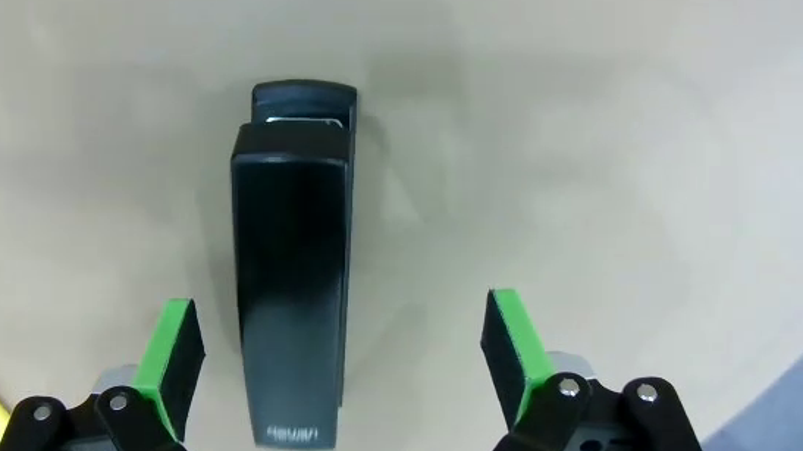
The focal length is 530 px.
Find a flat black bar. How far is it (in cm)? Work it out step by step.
Position in the image: (291, 276)
Edges: (235, 261), (348, 266)
Size in pixels = sqrt((348 - 235)^2 + (266 - 261)^2) = 113 px
Actual size ≈ 2.7 cm
Depth = focal length * actual size / size in pixels = 530 * 2.7 / 113 = 12.7 cm
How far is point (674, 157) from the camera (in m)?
0.167
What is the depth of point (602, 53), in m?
0.160
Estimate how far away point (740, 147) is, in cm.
16.6
